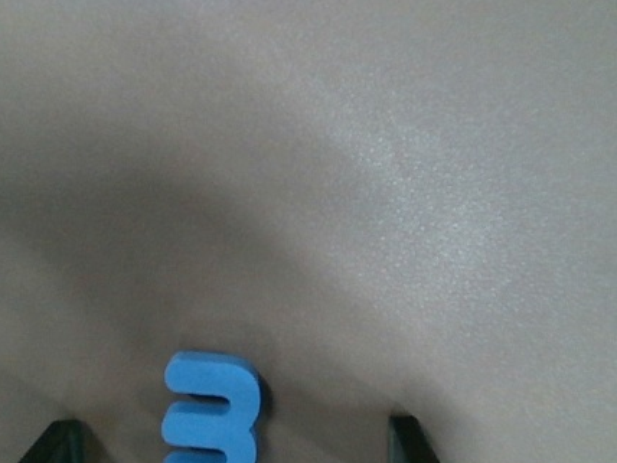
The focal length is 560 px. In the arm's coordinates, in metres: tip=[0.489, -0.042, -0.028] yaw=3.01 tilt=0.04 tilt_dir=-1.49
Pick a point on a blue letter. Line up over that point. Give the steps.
Blue letter: at (211, 429)
Going straight down, the gripper lands at: (237, 433)
Error right in the image ≈ -0.004 m
Error up in the image ≈ 0.014 m
Image right, in the arm's axes = (cos(yaw), sin(yaw)) = (cos(3.01), sin(3.01)) = (-0.991, 0.131)
Image up, in the arm's axes = (-sin(yaw), cos(yaw)) = (-0.131, -0.991)
Move = error right × image right + error up × image up = -0.004 × (-0.991, 0.131) + 0.014 × (-0.131, -0.991) = (0.002, -0.014) m
Goal = tip + move = (0.489, -0.042) + (0.002, -0.014) = (0.491, -0.056) m
Length of the move = √(0.002² + (-0.014)²) = 0.014 m
Already lined up (within 0.02 m)? 0.014 < 0.02, so yes
